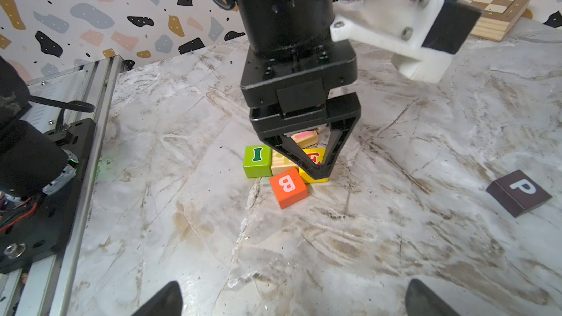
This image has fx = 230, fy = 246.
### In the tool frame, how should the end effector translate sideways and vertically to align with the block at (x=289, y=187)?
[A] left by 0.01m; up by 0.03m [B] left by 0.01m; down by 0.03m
[B]

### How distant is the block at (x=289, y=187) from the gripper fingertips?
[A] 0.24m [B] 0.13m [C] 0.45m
[B]

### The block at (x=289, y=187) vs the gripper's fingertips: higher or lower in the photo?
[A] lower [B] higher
[B]

